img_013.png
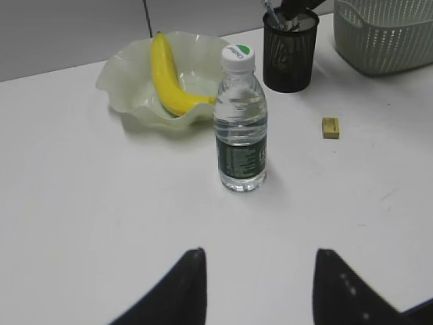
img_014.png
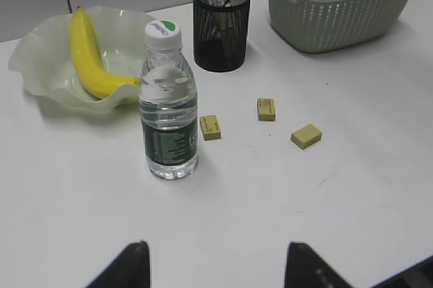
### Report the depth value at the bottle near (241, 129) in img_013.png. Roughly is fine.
Looks like 38 centimetres.

